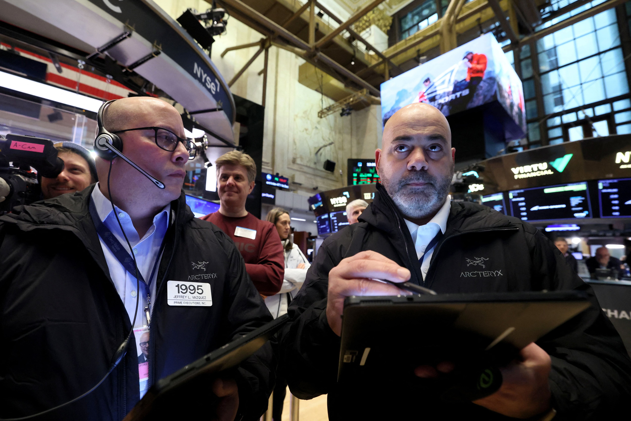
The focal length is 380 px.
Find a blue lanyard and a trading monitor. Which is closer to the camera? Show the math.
Blue lanyard: pixel (119, 247), depth ≈ 63.3 cm
Trading monitor: pixel (551, 202), depth ≈ 255.1 cm
Compare the depths: 63.3 < 255.1
Closer to the camera: blue lanyard
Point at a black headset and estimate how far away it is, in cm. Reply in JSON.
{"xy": [114, 146], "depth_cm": 69.7}
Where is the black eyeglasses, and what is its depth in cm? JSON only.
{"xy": [167, 139], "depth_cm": 73.7}
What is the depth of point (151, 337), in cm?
59.0
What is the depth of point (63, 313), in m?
0.540
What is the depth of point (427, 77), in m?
2.809
